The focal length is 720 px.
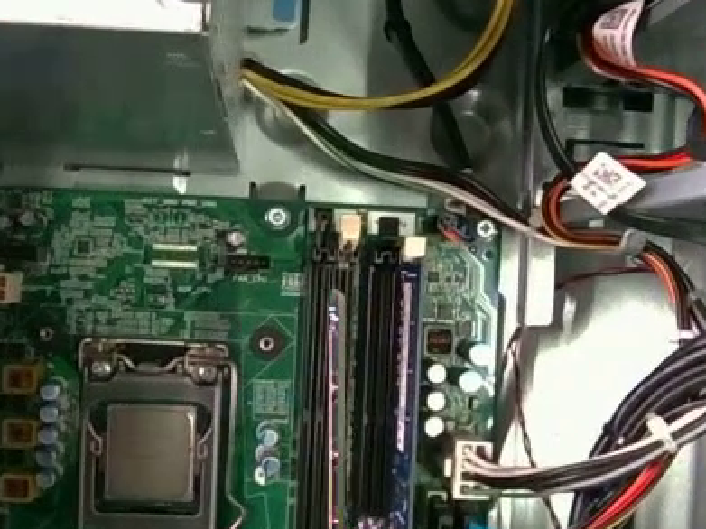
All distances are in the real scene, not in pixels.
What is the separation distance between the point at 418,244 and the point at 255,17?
0.10m

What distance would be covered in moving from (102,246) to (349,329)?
0.293ft

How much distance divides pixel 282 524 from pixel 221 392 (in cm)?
5.1

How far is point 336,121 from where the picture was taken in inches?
10.16

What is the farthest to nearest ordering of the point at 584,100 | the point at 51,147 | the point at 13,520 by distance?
the point at 584,100
the point at 13,520
the point at 51,147

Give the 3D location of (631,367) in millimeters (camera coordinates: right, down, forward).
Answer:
(104, 39, 277)

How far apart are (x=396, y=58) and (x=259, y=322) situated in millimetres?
107

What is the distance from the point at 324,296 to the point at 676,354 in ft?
0.36

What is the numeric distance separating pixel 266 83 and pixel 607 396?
170 millimetres

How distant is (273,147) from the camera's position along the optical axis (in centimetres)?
25.6

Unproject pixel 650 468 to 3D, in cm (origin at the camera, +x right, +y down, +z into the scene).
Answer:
(8.5, 5.8, 20.8)

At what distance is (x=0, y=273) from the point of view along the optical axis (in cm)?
22.8

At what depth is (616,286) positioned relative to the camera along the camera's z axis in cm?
27.6

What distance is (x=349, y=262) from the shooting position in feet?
0.80

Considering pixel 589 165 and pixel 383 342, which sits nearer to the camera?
pixel 589 165

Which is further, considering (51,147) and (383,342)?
(383,342)

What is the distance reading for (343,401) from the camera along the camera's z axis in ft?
0.80

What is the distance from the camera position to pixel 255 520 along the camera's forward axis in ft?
0.80

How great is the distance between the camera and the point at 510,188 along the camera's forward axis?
267 mm

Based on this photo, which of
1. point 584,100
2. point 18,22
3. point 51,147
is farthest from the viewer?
point 584,100

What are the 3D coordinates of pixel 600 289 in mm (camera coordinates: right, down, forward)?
(92, 10, 276)

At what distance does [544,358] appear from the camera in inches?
10.69
